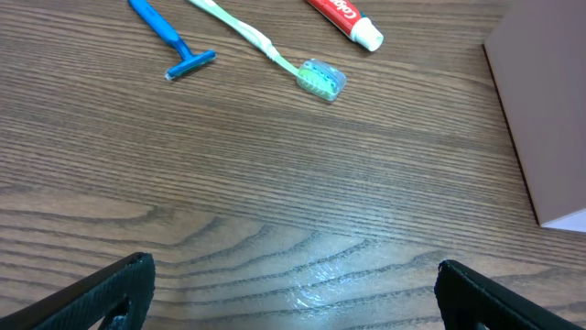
Operator: Distance of the spot at (x=128, y=41) from the lens?
Robot: That's 24.8 centimetres.
Operator: How far into the scene is the spot at (x=208, y=114), counting from the camera?
Robot: Close to 22.1 centimetres.
Operator: How distant is the spot at (x=185, y=26) from the spot at (x=26, y=161)?
Robot: Close to 16.2 centimetres.
Operator: Report the depth value at the spot at (x=110, y=125).
Robot: The camera is 20.9 centimetres from the spot at (x=110, y=125).
Operator: Along the viewing direction, how far away is the spot at (x=185, y=26)?
Robot: Roughly 26.4 centimetres from the viewpoint.
Operator: Find which of the spot at (x=462, y=27) and the spot at (x=554, y=21) lies farther from the camera.
Robot: The spot at (x=462, y=27) is further.
Operator: camera to the spot at (x=26, y=161) distance pls
Robot: Maybe 19.1 centimetres.
